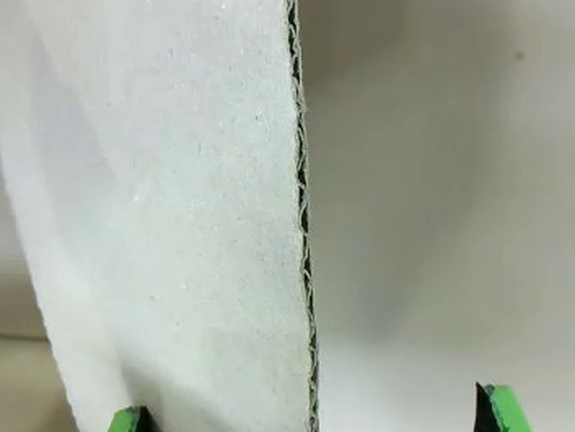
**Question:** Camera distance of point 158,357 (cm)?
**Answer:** Depth: 13.6 cm.

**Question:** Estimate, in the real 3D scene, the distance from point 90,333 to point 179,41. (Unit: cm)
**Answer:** I get 7.9 cm.

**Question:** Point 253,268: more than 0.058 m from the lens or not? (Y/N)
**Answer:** Y

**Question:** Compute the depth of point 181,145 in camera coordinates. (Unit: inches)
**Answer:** Roughly 4.4 in.

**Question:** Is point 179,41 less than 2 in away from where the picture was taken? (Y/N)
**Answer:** N

